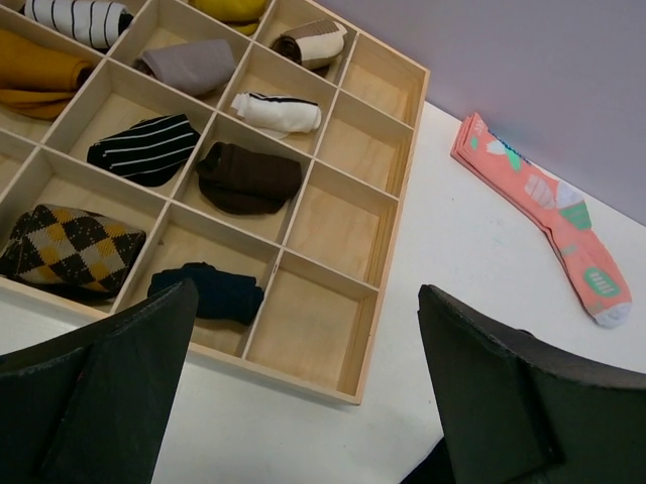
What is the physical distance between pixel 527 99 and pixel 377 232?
11.90 inches

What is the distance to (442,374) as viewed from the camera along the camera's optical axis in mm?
119

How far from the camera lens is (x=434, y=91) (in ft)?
1.90

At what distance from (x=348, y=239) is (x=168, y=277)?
0.672 ft

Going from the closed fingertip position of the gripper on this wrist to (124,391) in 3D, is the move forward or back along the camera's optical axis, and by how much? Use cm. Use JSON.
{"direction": "back", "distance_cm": 5.3}

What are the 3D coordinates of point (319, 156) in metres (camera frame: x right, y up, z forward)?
(-0.002, 0.106, 0.479)

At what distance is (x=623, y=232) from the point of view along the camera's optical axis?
0.68m

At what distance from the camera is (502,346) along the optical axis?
0.286 ft

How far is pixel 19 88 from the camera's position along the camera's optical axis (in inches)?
13.55

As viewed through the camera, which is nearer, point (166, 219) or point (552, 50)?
point (166, 219)

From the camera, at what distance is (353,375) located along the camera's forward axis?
1.229 feet

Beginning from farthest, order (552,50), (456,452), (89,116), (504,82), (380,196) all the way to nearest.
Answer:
(504,82)
(552,50)
(380,196)
(89,116)
(456,452)

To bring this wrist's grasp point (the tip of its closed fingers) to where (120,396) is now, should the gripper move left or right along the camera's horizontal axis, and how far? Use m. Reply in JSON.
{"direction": "left", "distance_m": 0.043}

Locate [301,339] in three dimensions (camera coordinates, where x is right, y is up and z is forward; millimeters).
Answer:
(-20, -96, 399)

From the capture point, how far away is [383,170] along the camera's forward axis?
0.51 metres

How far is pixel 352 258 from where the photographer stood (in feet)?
1.48

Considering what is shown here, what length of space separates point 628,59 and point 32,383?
62.5 cm

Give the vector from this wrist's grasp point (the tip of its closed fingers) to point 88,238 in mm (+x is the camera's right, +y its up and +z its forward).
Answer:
(-173, 22, 152)

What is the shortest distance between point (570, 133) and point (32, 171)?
667 mm

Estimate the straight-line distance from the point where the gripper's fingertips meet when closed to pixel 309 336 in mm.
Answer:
264

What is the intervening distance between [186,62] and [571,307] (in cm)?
59.6

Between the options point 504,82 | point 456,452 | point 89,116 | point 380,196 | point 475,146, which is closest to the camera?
point 456,452

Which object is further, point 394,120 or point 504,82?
point 504,82

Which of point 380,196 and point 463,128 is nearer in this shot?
point 380,196

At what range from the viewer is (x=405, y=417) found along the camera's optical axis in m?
0.42

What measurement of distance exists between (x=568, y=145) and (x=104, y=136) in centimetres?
62.9

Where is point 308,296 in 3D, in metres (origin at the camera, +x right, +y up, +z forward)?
(-0.014, -0.055, 0.416)
